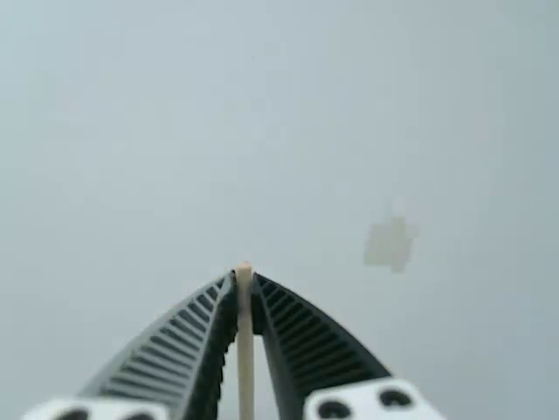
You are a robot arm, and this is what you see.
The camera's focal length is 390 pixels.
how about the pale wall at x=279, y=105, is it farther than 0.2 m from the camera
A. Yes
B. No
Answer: A. Yes
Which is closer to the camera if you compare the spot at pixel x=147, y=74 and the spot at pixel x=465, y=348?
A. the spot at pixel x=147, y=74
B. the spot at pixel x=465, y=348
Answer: A. the spot at pixel x=147, y=74
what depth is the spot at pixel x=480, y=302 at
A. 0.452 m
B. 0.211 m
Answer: A. 0.452 m
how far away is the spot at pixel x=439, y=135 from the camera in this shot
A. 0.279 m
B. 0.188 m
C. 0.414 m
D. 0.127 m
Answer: C. 0.414 m
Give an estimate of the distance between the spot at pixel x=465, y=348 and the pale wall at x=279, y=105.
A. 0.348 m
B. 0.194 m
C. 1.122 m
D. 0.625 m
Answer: A. 0.348 m
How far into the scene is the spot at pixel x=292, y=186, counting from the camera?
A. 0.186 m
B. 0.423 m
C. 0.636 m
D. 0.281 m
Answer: B. 0.423 m
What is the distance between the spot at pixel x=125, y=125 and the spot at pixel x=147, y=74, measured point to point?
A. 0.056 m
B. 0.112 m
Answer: A. 0.056 m
